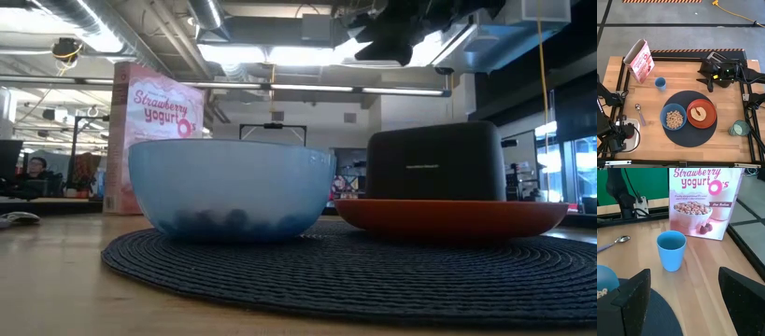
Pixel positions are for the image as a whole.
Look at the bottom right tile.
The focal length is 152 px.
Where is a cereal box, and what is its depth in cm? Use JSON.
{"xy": [704, 202], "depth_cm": 46.9}
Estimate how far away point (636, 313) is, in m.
0.076
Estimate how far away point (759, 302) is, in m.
0.064
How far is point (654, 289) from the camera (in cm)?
41.3
